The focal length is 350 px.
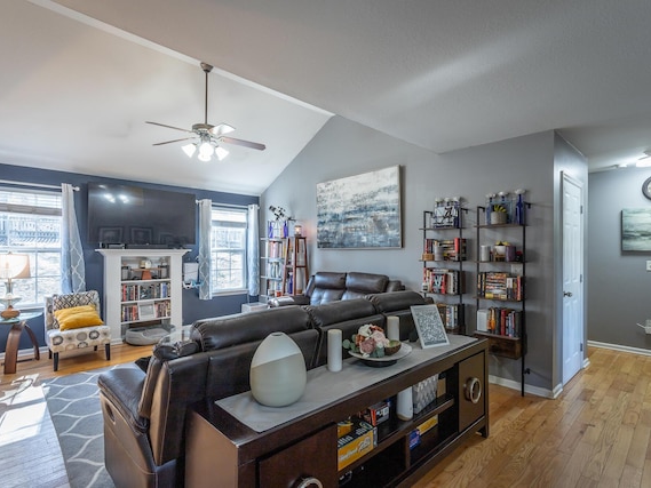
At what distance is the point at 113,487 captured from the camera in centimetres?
204

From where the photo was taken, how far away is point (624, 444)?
2457 mm

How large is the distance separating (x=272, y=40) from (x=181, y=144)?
3619mm

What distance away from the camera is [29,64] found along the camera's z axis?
3.41m

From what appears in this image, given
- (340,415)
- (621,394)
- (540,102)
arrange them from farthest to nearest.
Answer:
(621,394)
(540,102)
(340,415)

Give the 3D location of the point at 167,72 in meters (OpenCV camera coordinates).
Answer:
(-1.76, -1.91, 3.91)

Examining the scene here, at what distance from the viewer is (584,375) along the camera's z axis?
3.80 metres

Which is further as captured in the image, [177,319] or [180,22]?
[177,319]

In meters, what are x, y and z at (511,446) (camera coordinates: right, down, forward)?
(1.28, 1.39, 2.42)

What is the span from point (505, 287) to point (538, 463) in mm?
1563

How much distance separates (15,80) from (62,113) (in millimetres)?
551

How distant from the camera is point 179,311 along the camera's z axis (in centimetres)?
568

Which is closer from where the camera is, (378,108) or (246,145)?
(378,108)

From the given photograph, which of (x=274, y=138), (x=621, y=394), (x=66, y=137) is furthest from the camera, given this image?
(x=274, y=138)

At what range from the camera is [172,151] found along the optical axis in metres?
5.20

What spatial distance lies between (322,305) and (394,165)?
297cm

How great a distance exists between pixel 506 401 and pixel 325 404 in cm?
243

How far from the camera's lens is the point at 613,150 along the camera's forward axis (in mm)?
3846

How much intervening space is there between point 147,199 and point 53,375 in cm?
266

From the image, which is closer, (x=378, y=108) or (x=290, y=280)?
(x=378, y=108)

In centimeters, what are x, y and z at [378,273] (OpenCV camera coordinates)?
(73, 41, 488)

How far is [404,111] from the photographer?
2841 mm

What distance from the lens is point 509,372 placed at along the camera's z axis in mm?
3521
